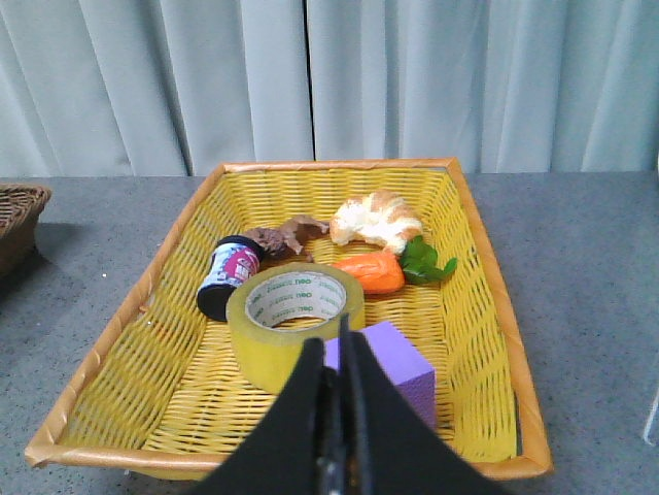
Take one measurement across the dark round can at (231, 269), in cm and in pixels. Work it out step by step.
Physical size ~ 8.6 cm
Opposite edges: (208, 316), (247, 237)
Size in pixels = sqrt((247 - 208)**2 + (316 - 237)**2) = 88 px
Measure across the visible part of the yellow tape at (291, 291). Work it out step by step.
Physical size ~ 11.4 cm
Opposite edges: (235, 356), (345, 272)
Size in pixels = sqrt((345 - 235)**2 + (356 - 272)**2) = 138 px
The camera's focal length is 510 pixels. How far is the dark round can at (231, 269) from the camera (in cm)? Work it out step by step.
Distance = focal length * physical size / size in pixels = 510 * 8.6 / 88 = 49.8 cm
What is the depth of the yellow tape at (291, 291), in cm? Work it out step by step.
Distance = focal length * physical size / size in pixels = 510 * 11.4 / 138 = 42.1 cm
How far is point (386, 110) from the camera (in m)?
0.692
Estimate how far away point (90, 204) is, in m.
0.699
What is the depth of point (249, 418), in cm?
36.7
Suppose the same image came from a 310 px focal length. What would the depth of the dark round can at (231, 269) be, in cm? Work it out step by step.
Distance = focal length * physical size / size in pixels = 310 * 8.6 / 88 = 30.3 cm
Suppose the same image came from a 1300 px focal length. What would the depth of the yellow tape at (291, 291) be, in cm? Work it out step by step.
Distance = focal length * physical size / size in pixels = 1300 * 11.4 / 138 = 107.4 cm
